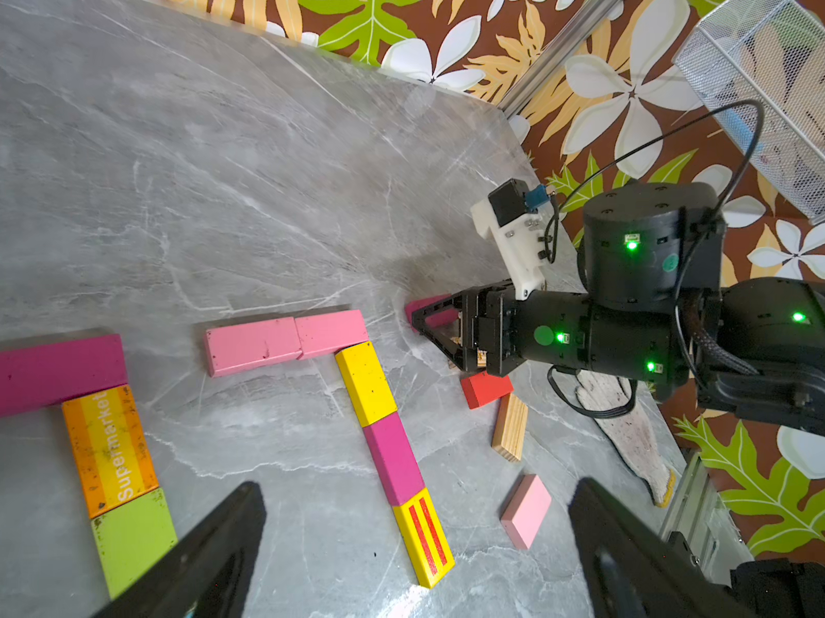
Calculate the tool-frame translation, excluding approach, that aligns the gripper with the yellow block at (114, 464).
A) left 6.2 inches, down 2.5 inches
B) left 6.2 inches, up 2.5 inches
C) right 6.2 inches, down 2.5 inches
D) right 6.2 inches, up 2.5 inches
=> A)
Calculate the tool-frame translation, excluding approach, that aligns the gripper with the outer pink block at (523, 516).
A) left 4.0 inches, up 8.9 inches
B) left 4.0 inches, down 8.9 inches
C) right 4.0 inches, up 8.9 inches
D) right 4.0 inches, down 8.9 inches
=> D)
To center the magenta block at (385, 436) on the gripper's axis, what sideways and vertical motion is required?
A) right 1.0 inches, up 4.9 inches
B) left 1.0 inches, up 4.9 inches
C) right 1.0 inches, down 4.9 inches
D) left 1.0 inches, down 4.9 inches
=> D)
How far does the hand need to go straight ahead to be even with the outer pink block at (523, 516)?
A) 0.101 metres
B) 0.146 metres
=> B)
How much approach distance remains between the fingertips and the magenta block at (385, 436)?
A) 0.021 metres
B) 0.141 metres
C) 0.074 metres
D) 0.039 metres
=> B)
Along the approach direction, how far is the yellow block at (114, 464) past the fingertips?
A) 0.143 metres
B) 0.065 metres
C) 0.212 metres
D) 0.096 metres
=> B)
